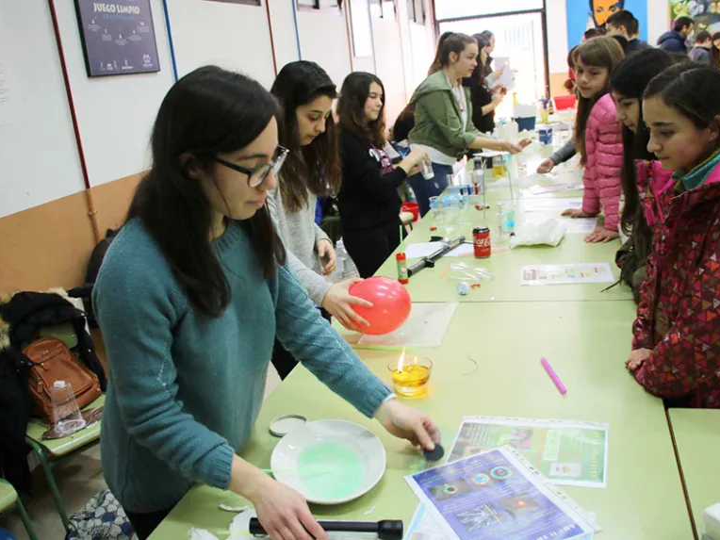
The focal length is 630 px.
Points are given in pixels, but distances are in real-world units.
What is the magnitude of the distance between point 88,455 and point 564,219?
2.43m

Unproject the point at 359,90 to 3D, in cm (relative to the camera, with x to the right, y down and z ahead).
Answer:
(0, -86, 300)

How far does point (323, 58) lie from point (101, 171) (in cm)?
312

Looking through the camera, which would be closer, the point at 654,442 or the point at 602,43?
the point at 654,442

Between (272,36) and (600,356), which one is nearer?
(600,356)

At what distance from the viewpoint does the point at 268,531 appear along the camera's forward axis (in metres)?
0.98

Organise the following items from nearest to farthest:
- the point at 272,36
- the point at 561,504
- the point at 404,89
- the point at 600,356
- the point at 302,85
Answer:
the point at 561,504 < the point at 600,356 < the point at 302,85 < the point at 272,36 < the point at 404,89

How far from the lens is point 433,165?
4409 mm

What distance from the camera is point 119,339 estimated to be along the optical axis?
993mm

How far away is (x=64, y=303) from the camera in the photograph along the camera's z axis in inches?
97.2

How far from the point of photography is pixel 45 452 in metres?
2.17

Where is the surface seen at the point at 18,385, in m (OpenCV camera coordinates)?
(-1.22, 0.42, 2.25)

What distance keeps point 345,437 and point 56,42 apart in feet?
7.35

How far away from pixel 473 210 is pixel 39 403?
7.23 feet

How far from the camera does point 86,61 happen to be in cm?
278

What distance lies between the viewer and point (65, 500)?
98.7 inches

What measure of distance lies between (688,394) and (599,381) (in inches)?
8.3

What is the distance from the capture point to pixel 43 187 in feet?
8.48

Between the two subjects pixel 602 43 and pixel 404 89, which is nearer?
pixel 602 43

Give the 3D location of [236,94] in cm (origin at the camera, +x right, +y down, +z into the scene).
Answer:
(-20, -28, 102)

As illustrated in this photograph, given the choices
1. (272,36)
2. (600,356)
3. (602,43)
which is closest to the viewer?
(600,356)

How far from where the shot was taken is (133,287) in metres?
0.99

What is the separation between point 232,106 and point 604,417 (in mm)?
975
